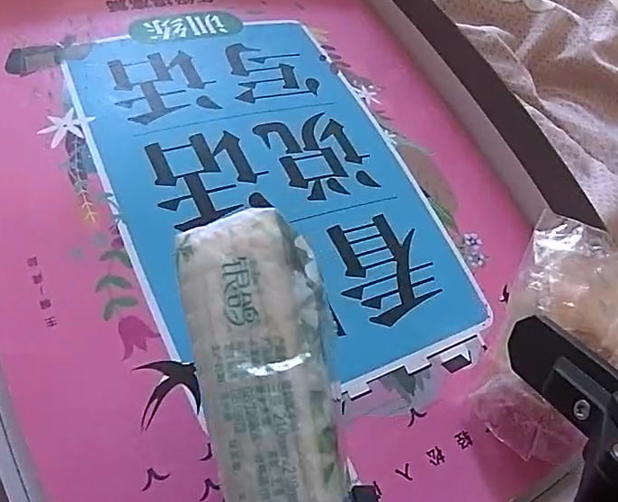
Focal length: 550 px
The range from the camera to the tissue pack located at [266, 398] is 8.9 cm.
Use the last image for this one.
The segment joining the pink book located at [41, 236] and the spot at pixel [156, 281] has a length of 4.0 cm.
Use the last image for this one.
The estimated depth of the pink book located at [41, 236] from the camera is 15.7 cm.
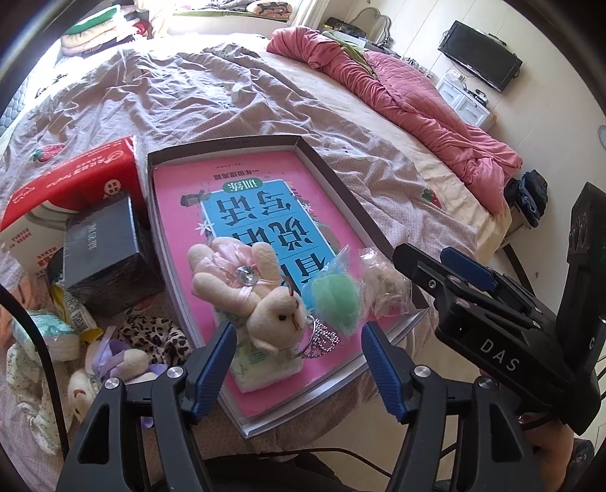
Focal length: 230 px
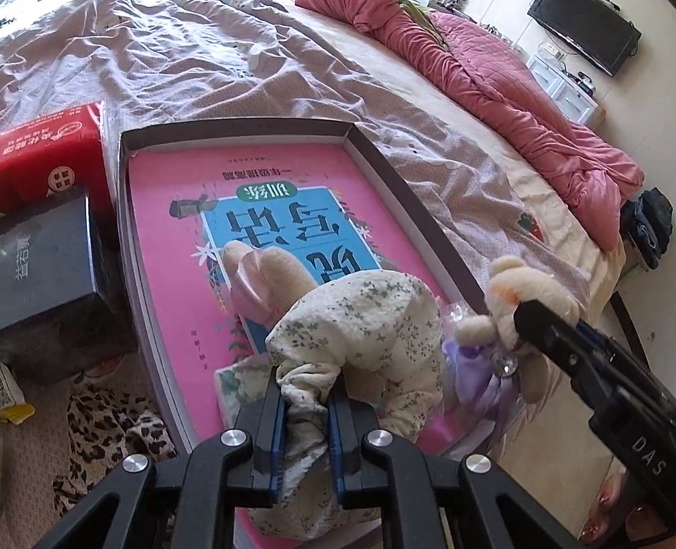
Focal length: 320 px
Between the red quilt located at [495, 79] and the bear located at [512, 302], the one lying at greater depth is the red quilt.
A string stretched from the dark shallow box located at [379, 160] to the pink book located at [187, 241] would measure 19.1 cm.
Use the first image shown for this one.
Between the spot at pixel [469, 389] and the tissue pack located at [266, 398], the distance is 10.9 cm.
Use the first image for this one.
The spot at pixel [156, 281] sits 16.1 cm from the camera.
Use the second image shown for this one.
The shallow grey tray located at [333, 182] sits 29.5 cm from the camera.
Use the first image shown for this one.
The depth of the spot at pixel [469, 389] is 17.7 cm.
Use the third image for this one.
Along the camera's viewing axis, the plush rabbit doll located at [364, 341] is 10.1 cm out.
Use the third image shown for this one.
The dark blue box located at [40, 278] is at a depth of 9.5 cm.
